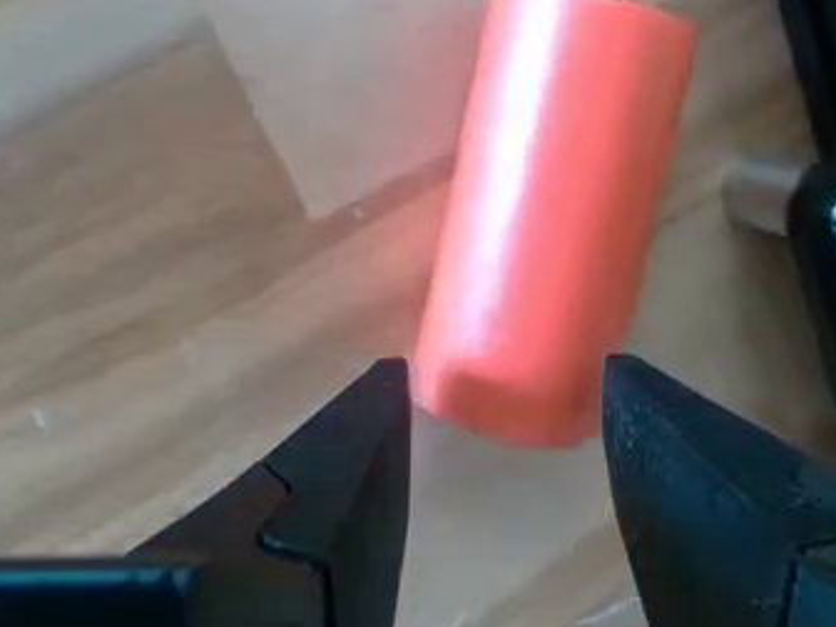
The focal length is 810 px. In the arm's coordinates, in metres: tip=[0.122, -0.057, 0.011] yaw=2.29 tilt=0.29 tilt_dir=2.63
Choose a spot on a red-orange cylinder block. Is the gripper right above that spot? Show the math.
Red-orange cylinder block: pixel (548, 212)
Going straight down, the gripper lands at: (502, 373)
Gap right in the image ≈ 0.006 m
Gap up in the image ≈ 0.022 m
Image right, in the arm's axes = (cos(yaw), sin(yaw)) = (cos(2.29), sin(2.29)) = (-0.659, 0.752)
Image up, in the arm's axes = (-sin(yaw), cos(yaw)) = (-0.752, -0.659)
Move = gap right × image right + gap up × image up = 0.006 × (-0.659, 0.752) + 0.022 × (-0.752, -0.659) = (-0.020, -0.010) m
Target = tip + move = (0.122, -0.057) + (-0.020, -0.010) = (0.102, -0.067) m
Distance to move = √((-0.020)² + (-0.010)²) = 0.022 m
Lined up (within 0.02 m)? 0.022 ≥ 0.02, so no
